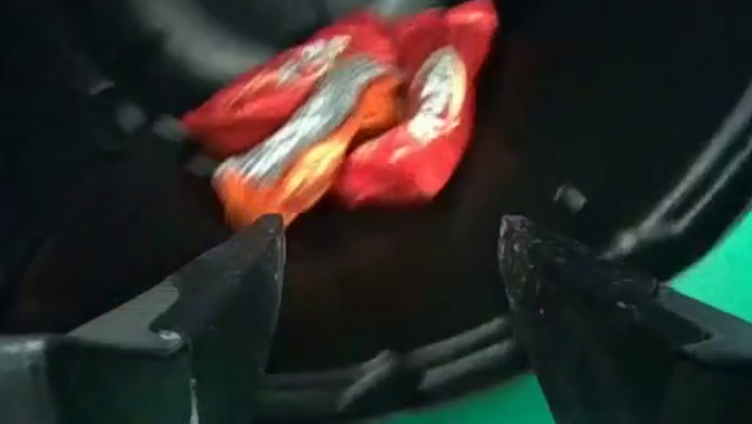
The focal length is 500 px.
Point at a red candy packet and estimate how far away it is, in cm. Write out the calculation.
Pixel: (242, 114)
Endpoints: (198, 140), (384, 29)
Apparent size = √((384 - 198)² + (140 - 29)²) = 217 px
Actual size ≈ 7.0 cm
Distance = focal length × actual size / apparent size = 500 × 7.0 / 217 = 16.1 cm
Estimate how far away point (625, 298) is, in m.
0.066
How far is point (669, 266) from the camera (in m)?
0.101
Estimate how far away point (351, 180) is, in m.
0.143
